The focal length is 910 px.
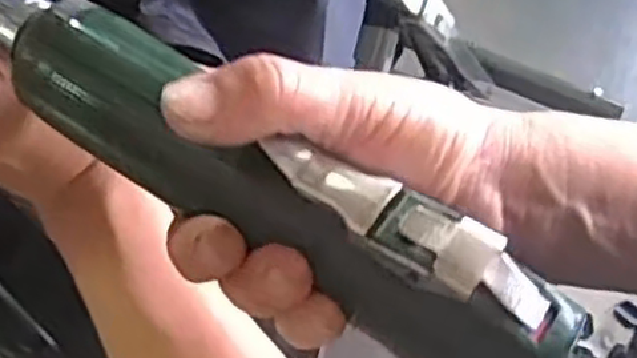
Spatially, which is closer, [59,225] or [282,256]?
[282,256]

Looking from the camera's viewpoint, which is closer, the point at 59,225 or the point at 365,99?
the point at 365,99

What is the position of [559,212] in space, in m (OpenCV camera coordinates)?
(0.073, 0.010, 0.275)

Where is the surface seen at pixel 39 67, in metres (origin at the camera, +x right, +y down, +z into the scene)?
(-0.086, -0.034, 0.283)

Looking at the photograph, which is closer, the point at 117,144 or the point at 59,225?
the point at 117,144

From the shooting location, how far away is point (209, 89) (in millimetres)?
232

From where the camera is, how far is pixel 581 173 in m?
0.276

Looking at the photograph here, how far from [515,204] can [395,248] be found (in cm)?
5.6

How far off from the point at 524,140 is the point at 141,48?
11.9 centimetres

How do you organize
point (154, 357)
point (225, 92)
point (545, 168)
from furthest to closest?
point (154, 357) → point (545, 168) → point (225, 92)

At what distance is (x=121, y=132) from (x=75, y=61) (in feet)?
0.090

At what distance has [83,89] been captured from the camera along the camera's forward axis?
0.279m

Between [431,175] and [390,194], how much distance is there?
2.1cm

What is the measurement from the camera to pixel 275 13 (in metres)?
0.389

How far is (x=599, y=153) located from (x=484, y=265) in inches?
3.04

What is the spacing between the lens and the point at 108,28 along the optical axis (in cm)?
28.5

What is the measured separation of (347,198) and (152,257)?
106 mm

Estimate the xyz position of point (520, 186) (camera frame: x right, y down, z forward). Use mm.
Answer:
(60, 2, 271)

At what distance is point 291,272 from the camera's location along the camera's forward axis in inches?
9.49

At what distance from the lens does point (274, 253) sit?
0.803 ft

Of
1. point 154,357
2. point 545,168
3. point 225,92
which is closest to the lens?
point 225,92

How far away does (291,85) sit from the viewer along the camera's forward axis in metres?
0.239

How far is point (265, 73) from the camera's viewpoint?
234 mm
